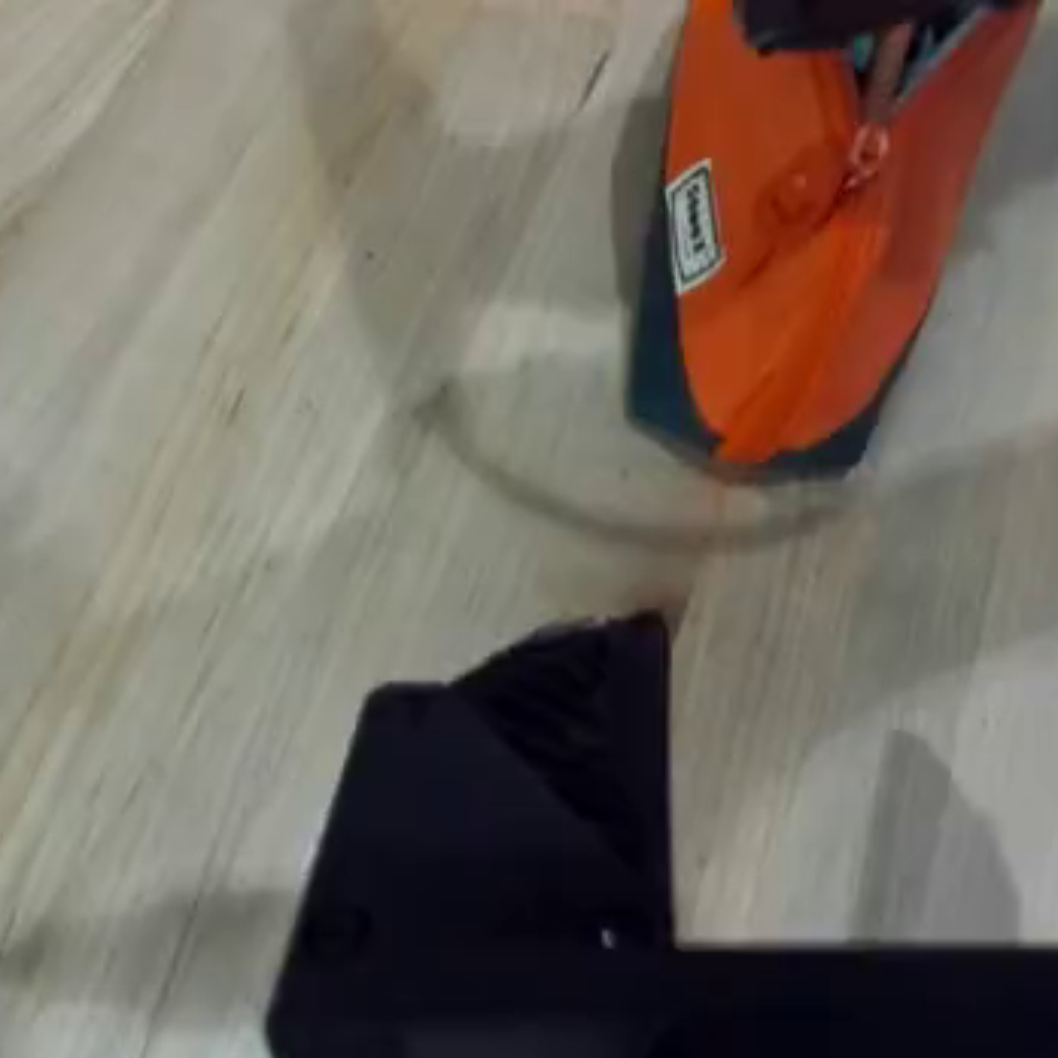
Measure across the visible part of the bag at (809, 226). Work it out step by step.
True size: about 9.1 cm
Edges: (659, 204), (951, 248)
Size in the image = sqrt((951 - 659)^2 + (248 - 204)^2) = 295 px
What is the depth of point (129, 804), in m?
0.284
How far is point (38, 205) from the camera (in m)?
0.335
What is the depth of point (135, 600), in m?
0.302
